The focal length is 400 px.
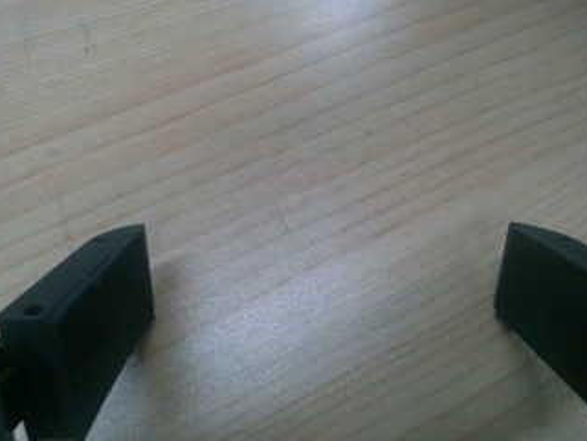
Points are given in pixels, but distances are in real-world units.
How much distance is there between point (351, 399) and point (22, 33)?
0.551 feet

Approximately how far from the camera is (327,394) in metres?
0.097

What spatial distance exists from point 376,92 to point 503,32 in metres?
0.058

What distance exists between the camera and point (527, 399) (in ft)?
0.322

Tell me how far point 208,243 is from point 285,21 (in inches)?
3.65

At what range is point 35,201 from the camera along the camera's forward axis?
4.56 inches

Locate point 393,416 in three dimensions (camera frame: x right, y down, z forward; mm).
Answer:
(24, 47, 96)

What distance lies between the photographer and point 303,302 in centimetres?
10.7

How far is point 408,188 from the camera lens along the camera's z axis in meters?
0.122

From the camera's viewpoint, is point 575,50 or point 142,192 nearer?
point 142,192

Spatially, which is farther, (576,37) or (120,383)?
(576,37)

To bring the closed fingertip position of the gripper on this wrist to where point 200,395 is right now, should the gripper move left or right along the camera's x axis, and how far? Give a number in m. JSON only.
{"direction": "left", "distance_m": 0.029}

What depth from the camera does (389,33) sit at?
14.9 centimetres

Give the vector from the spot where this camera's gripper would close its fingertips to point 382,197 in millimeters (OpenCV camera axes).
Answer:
(20, -14, 7)

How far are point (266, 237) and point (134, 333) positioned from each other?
45 mm

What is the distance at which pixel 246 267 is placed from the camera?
0.361 ft

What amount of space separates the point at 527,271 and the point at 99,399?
86 millimetres

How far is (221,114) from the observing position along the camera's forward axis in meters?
0.131

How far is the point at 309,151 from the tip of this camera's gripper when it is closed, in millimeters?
32

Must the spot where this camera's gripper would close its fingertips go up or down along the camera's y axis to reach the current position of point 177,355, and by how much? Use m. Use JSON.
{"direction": "down", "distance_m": 0.027}

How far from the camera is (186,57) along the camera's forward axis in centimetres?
14.1

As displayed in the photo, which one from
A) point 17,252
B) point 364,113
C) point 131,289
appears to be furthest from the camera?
point 364,113

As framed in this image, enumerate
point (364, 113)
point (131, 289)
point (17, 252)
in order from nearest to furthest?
point (131, 289)
point (17, 252)
point (364, 113)

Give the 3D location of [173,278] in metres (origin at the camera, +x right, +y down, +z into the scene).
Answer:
(-0.033, 0.016, 0.108)

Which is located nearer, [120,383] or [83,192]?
[120,383]

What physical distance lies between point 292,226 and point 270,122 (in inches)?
1.49

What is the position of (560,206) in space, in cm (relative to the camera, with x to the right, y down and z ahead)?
(8.0, -0.4, 12.1)
